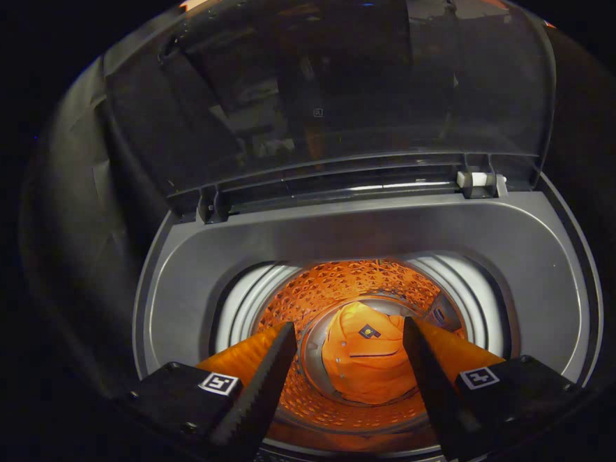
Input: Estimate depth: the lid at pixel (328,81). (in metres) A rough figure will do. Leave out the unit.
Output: 0.11
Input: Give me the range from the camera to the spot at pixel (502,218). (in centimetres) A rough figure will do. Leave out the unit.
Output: 12
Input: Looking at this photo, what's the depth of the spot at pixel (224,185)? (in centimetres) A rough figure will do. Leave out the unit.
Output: 19
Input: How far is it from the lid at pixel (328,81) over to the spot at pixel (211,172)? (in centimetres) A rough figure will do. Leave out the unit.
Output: 13
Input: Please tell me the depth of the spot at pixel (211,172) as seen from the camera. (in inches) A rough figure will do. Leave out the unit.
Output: 7
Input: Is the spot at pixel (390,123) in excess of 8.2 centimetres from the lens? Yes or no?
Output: yes
